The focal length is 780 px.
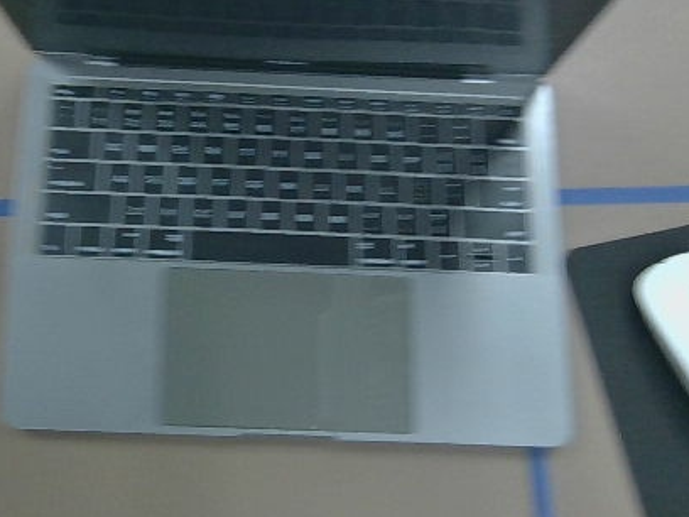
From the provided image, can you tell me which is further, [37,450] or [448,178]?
[448,178]

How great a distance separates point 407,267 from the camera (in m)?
0.441

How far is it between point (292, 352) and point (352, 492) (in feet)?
0.264

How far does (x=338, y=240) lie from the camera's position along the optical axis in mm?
440

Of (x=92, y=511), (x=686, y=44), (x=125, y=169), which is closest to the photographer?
(x=92, y=511)

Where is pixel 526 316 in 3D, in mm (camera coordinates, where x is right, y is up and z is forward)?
(100, -32, 442)

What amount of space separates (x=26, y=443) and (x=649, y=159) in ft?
1.274

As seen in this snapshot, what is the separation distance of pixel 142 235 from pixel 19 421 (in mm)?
118

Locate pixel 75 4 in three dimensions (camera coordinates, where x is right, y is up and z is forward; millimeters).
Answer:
(-135, 128, 384)

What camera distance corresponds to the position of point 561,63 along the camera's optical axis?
0.482 m

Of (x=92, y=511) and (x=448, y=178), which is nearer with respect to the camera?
(x=92, y=511)

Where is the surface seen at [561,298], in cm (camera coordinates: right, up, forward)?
(12.1, -2.2, 44.8)

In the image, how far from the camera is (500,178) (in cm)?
45.6

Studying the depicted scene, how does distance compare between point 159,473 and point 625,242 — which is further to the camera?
point 625,242

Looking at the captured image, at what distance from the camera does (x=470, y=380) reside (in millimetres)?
432

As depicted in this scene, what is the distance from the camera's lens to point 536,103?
1.533 ft

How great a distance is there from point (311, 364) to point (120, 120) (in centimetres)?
17.6

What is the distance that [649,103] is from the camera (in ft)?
1.582

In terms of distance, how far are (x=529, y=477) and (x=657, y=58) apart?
26.3cm

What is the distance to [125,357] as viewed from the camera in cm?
41.8

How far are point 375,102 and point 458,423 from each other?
18.7 centimetres

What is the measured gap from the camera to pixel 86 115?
0.440m

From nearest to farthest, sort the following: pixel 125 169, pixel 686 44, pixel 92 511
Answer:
pixel 92 511 < pixel 125 169 < pixel 686 44
